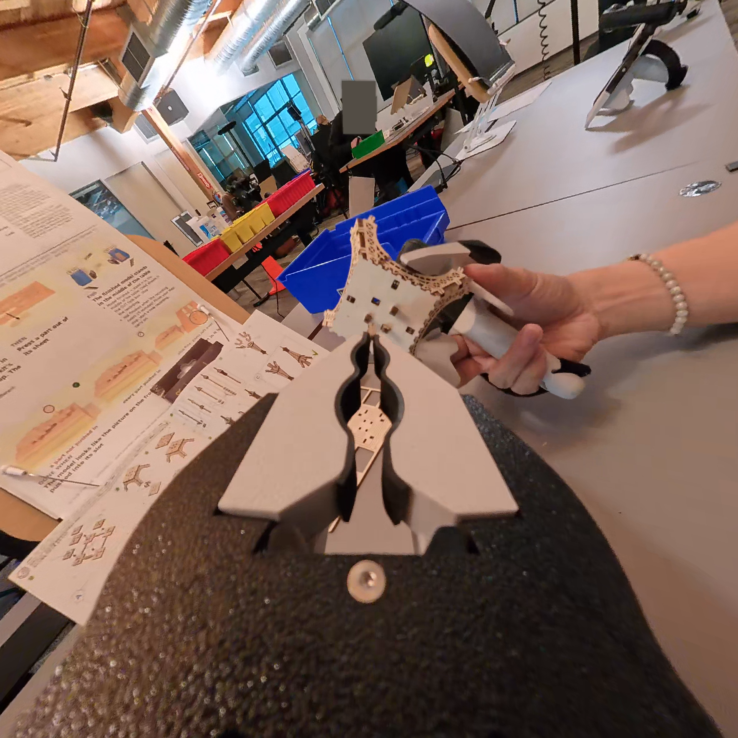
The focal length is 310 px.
- How far do you reckon the point at column 495, row 43 is from the point at column 340, row 627? [inches] Digits only.
= 55.9
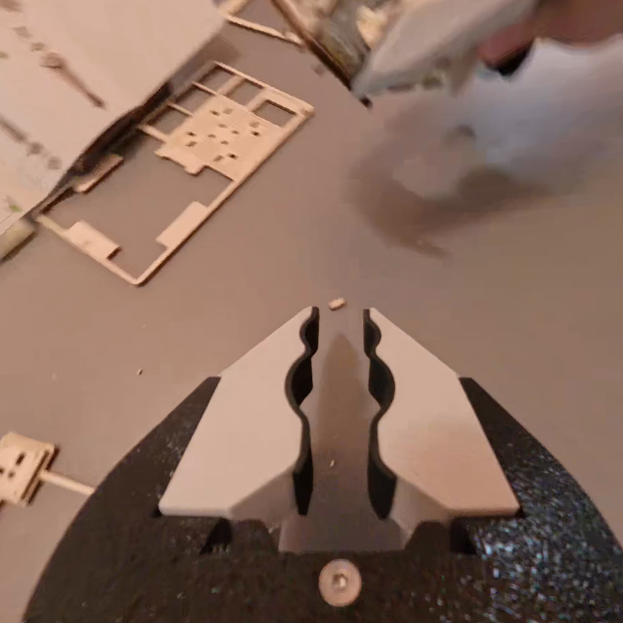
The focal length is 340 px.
- How far do you reckon the point at column 274, row 396 is from the point at column 4, row 111? [inches] Digits only.
= 9.4
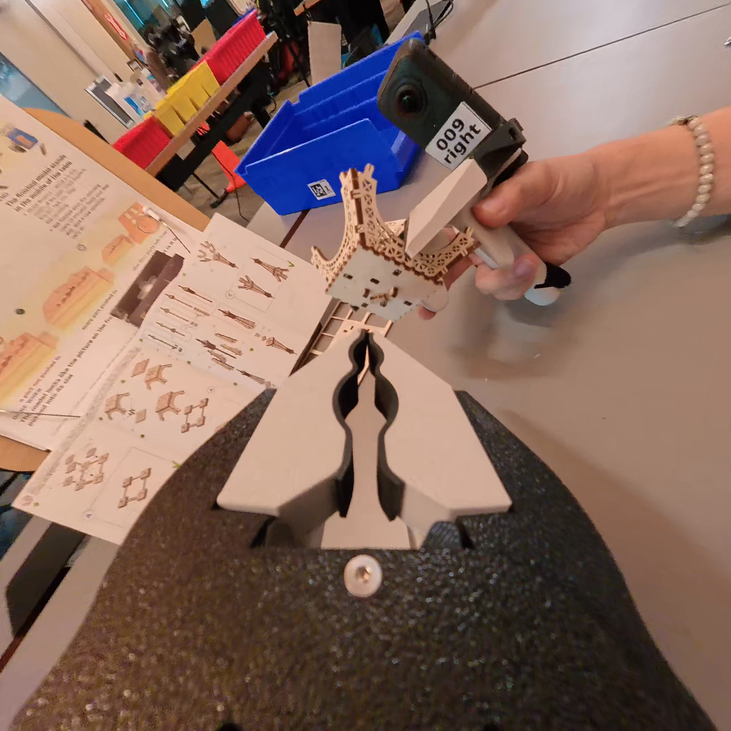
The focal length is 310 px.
- How far do you reckon the point at column 326, row 341 is from the point at column 729, row 316? [inches] Digits only.
= 13.1
